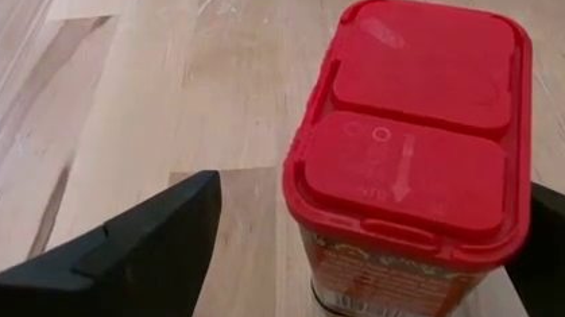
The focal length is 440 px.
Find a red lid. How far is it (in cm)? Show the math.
Location: (407, 162)
Edge pixels: (309, 100), (528, 155)
Size in the image = sqrt((528 - 309)^2 + (155 - 100)^2) = 226 px
True size ≈ 4.5 cm
Distance from the camera = focal length * true size / size in the image = 440 * 4.5 / 226 = 8.8 cm
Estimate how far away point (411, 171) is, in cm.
7.9
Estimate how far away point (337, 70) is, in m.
0.094
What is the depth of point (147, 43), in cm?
22.8
